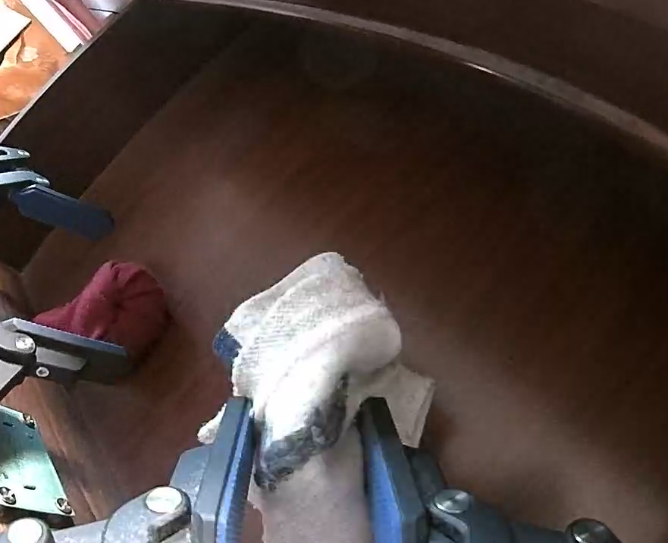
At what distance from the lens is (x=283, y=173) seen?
261 mm

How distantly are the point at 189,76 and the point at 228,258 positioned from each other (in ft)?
0.603

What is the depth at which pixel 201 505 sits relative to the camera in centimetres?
7.8

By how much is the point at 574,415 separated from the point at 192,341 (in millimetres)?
181

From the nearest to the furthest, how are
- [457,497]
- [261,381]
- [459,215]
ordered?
[457,497], [261,381], [459,215]

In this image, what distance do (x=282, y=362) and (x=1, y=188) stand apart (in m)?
0.196

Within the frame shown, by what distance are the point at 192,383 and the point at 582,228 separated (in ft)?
0.652

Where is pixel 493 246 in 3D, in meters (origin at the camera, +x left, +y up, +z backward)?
(-0.072, 0.012, -0.201)

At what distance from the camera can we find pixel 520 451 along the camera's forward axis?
158mm

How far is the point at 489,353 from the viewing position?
0.591ft

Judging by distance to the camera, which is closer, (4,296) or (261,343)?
(261,343)

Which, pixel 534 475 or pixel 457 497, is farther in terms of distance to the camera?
pixel 534 475

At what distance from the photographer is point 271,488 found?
107 mm

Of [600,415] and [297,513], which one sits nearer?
[297,513]

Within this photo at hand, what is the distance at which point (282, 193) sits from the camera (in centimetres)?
25.4

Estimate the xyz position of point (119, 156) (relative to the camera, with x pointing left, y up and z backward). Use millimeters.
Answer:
(163, 90, -325)

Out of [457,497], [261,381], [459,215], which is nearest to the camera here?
[457,497]

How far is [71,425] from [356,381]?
187 millimetres

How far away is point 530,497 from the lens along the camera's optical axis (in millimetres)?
147

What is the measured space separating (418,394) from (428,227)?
0.101 metres

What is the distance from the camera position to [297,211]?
24.5cm

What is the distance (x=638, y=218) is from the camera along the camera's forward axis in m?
0.181

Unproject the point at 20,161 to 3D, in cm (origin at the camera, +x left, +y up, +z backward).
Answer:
(18.4, 6.8, -22.5)
